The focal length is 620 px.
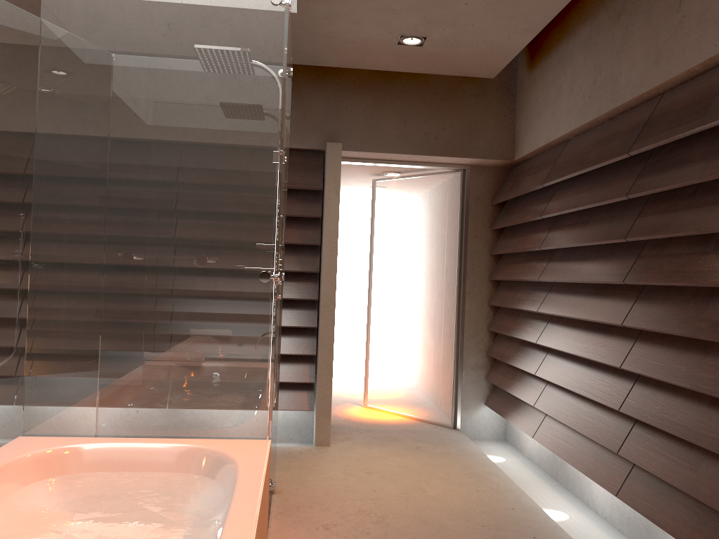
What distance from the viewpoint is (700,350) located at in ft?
7.62

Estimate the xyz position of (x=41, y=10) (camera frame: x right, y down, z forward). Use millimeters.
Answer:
(-1162, -947, 2278)

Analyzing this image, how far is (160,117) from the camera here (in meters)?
2.32

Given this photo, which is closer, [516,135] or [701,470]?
[701,470]

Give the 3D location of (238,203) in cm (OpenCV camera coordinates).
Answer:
(-46, -25, 234)

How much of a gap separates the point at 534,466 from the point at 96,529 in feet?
10.1

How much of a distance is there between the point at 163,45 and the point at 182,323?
104 cm

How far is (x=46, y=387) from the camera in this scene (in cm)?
227

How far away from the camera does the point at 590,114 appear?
330cm

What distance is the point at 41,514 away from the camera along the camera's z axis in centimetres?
176

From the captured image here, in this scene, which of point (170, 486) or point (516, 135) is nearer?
point (170, 486)

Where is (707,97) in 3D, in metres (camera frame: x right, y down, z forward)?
(1.31, -0.65, 2.35)

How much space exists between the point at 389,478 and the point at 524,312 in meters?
1.46

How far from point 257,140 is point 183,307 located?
2.24 feet

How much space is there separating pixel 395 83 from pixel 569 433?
258 cm

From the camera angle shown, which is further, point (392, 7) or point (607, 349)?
point (392, 7)

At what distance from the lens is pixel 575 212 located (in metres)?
3.52

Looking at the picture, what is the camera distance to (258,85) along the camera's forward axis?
92.6 inches

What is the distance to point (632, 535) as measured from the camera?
2.92 metres

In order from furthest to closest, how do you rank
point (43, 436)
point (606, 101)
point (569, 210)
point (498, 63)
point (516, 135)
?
point (516, 135) > point (498, 63) > point (569, 210) > point (606, 101) > point (43, 436)

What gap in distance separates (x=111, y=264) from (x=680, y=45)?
94.8 inches

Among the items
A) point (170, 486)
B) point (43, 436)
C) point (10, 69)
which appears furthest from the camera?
point (10, 69)

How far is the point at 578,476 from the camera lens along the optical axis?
3488 mm
